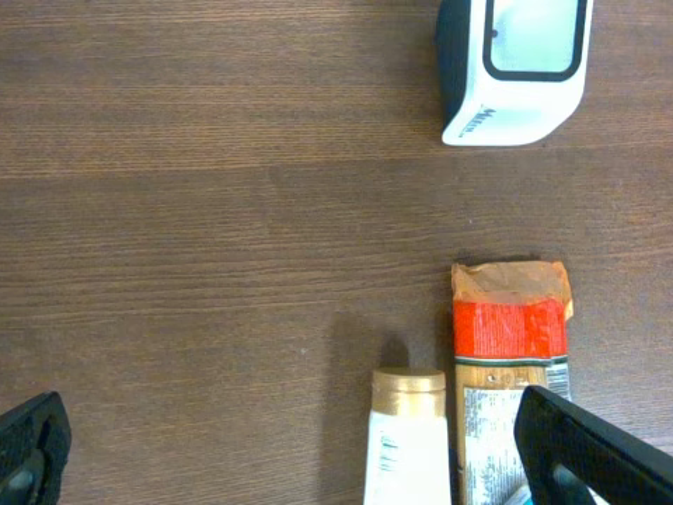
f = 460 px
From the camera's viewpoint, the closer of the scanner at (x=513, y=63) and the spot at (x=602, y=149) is the scanner at (x=513, y=63).
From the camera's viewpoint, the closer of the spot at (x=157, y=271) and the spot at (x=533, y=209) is the spot at (x=157, y=271).
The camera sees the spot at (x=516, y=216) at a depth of 38.2 centimetres.
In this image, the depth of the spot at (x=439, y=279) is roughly 36.0 centimetres.
